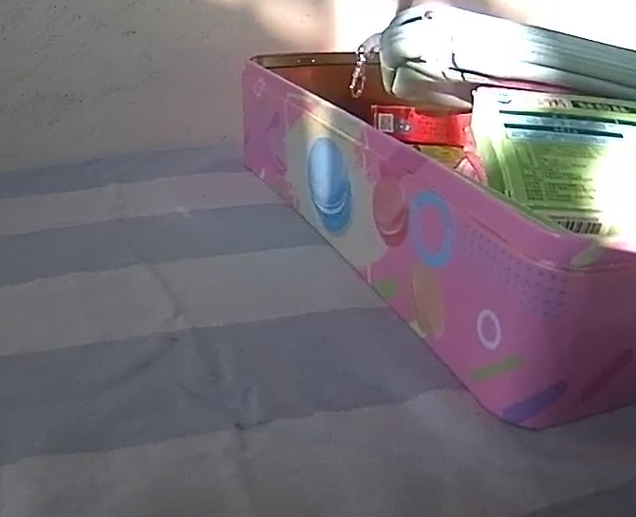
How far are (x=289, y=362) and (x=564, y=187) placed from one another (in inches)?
5.79

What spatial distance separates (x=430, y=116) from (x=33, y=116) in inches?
10.35

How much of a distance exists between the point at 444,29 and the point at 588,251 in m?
0.174

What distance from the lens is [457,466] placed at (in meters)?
0.218

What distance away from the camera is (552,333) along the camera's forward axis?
21.8cm

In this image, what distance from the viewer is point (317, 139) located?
1.131 ft

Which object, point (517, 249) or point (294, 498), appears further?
point (517, 249)

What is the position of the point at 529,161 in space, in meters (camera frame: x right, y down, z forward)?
(0.096, -0.045, 0.310)

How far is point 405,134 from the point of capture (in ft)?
1.507

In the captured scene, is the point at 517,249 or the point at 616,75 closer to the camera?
the point at 517,249

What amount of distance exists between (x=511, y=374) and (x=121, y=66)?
1.133 feet

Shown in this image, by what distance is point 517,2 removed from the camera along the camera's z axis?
556mm

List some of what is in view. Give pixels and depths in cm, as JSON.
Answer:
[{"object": "green printed packet", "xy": [598, 164], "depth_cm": 31.3}, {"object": "pale green zip pouch", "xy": [541, 68], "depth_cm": 34.5}, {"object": "pink macaron biscuit tin", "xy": [446, 259], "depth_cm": 25.7}]

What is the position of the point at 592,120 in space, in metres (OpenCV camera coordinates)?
(0.139, -0.071, 0.332)

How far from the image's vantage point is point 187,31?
46.8 cm

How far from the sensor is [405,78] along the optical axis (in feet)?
1.167

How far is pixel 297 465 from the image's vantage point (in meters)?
0.213
